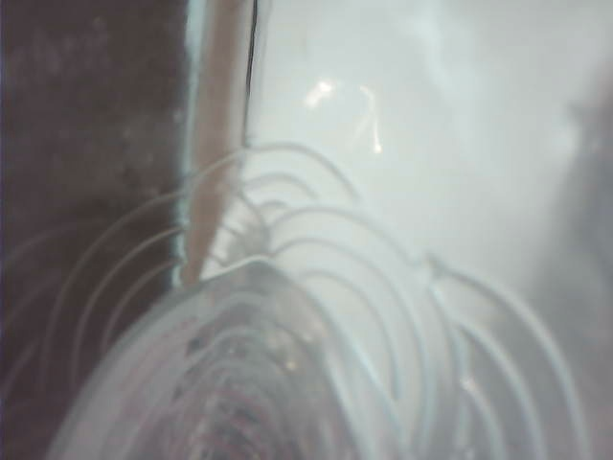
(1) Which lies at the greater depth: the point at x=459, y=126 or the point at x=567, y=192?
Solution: In terms of distance to the camera, between the point at x=459, y=126 and the point at x=567, y=192 the larger belongs to the point at x=459, y=126.
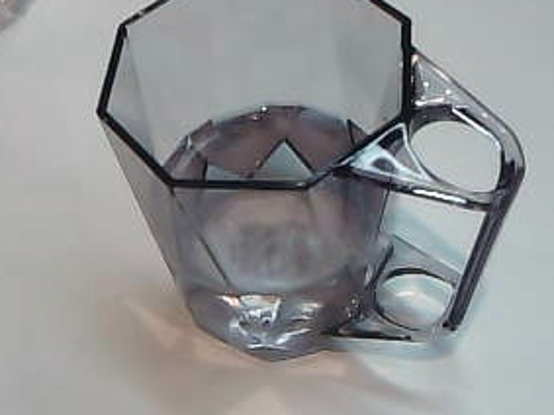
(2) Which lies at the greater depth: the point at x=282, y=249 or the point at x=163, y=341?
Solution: In terms of distance to the camera, between the point at x=282, y=249 and the point at x=163, y=341 the larger belongs to the point at x=163, y=341.
